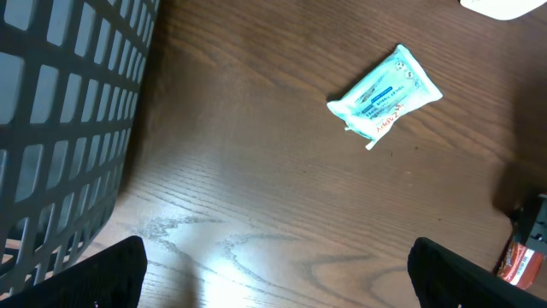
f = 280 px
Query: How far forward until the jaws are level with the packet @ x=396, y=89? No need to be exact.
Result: around 27 centimeters
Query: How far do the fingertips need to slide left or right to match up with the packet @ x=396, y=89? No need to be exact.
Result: right: 15 centimeters
